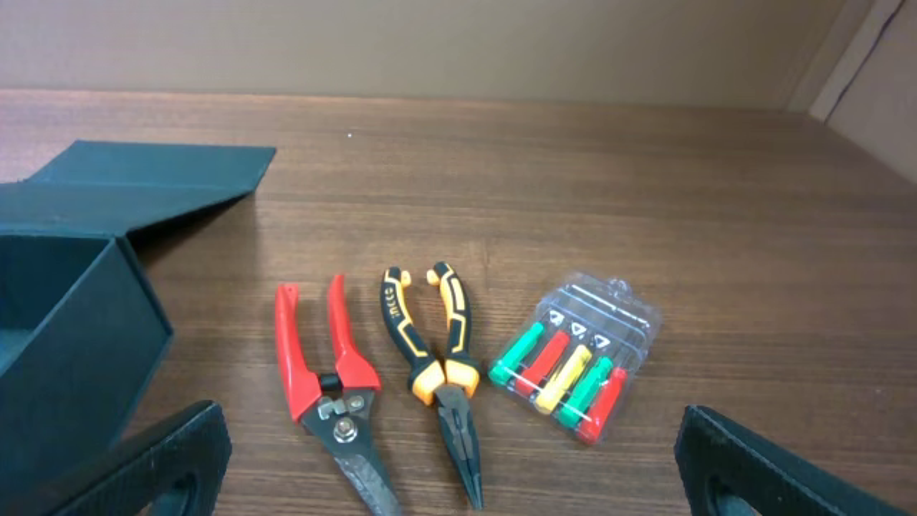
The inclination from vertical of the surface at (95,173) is 89°.
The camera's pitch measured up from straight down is 48°.
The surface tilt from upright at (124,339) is 0°.
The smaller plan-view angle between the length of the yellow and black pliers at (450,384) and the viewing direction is 22°.
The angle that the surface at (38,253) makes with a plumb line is 2°.
